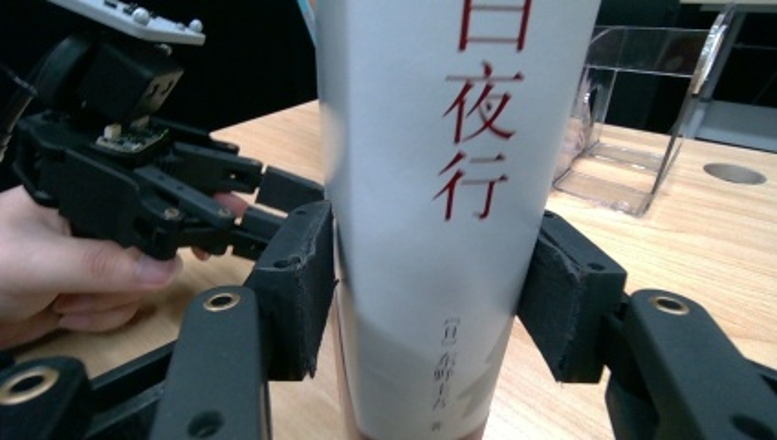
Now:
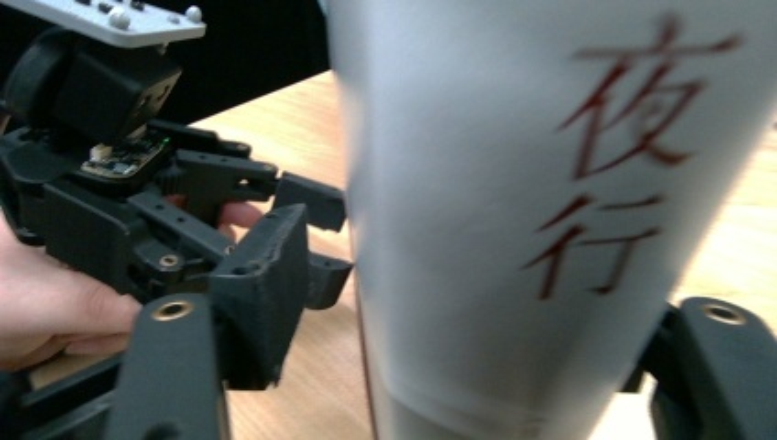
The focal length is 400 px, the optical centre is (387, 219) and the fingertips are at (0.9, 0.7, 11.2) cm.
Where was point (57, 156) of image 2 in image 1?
[75, 134]
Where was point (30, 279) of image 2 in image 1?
[40, 240]
